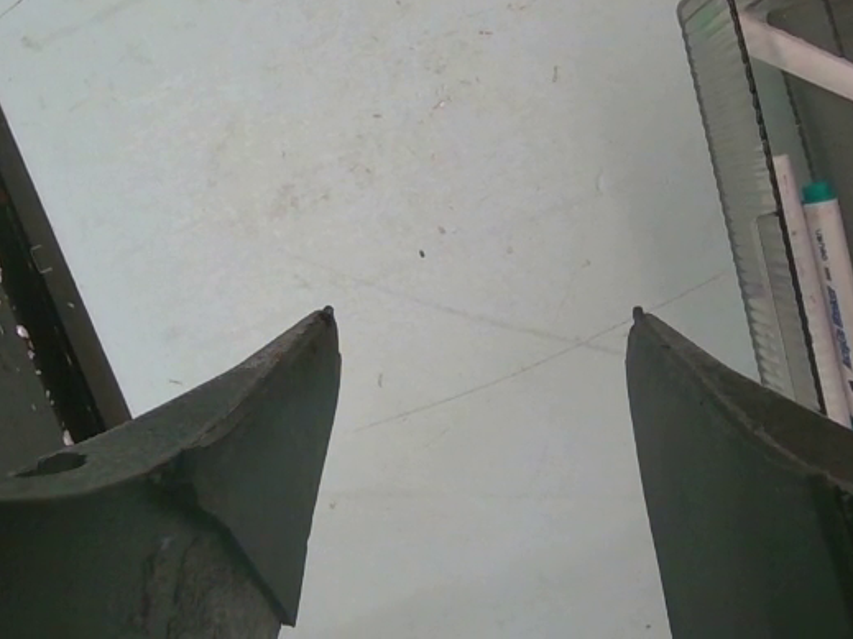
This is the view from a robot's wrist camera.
The side of the gripper that the teal-capped marker at pixel (819, 194) is on is the right.
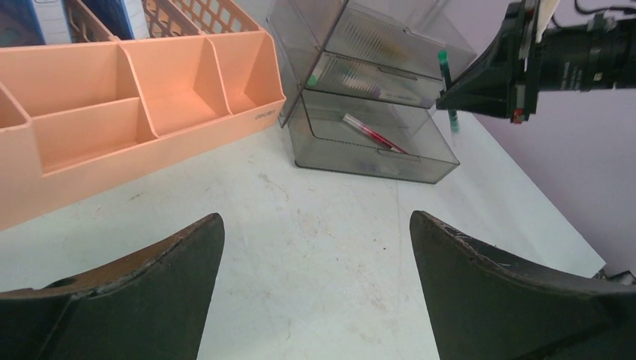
The side of the gripper that the red pen at pixel (349, 119) is on is the right.
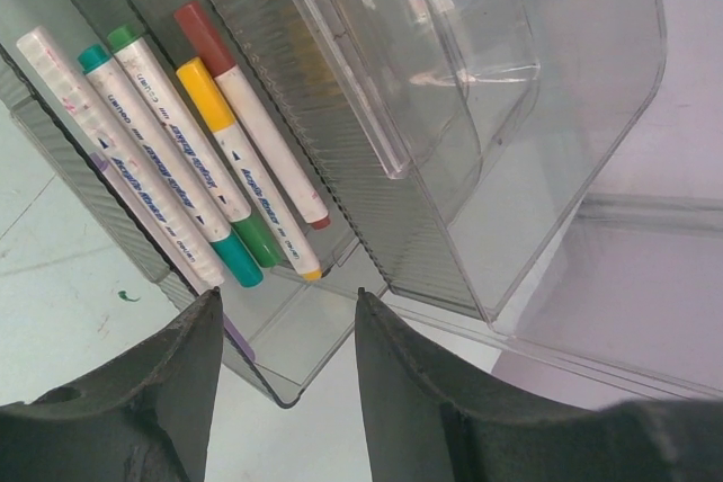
The side of the gripper that the marker at pixel (244, 160) is on is the left.
